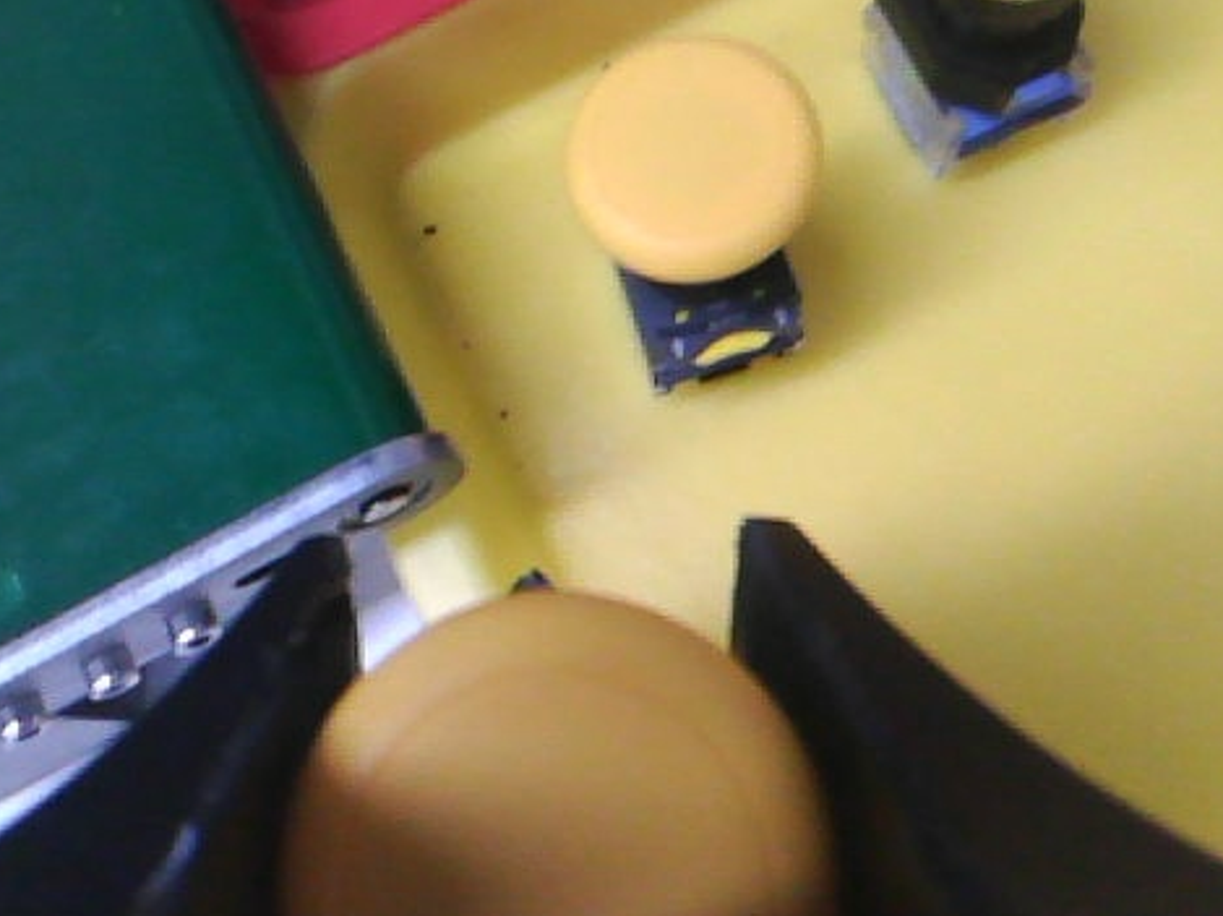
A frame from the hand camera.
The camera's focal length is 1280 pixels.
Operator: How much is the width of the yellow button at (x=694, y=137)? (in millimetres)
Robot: around 36mm
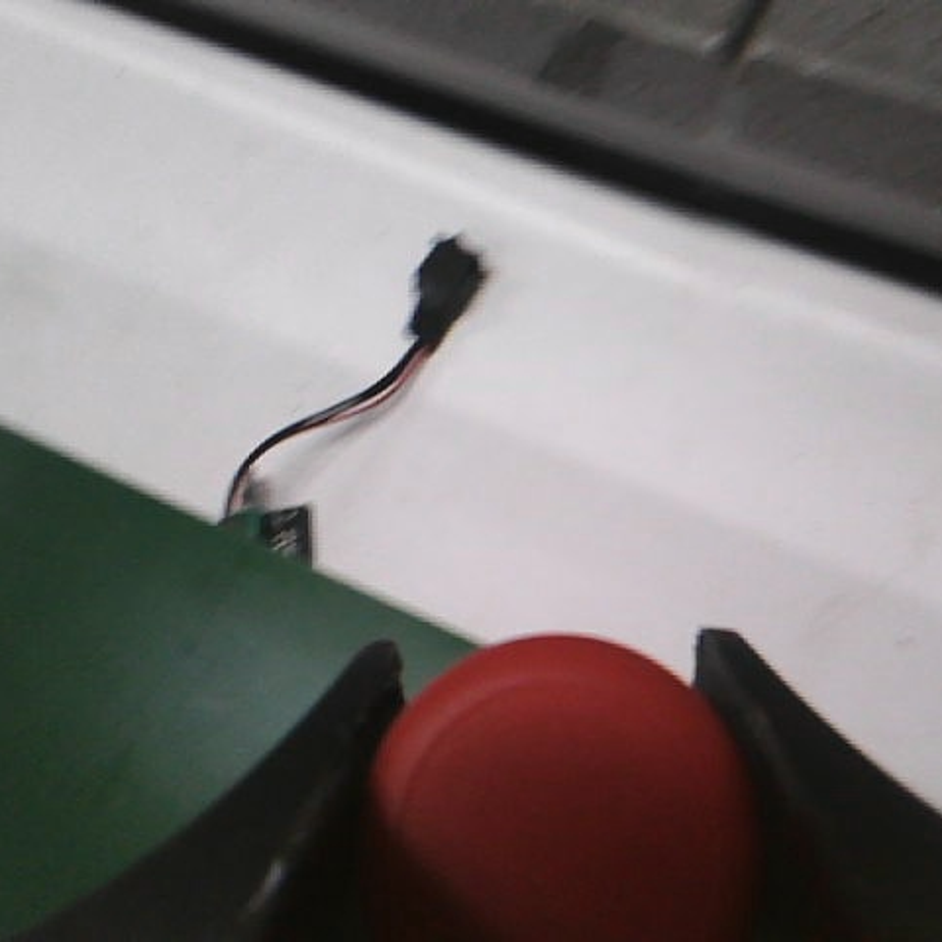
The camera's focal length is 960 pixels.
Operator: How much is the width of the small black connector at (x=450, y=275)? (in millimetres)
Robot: around 22mm
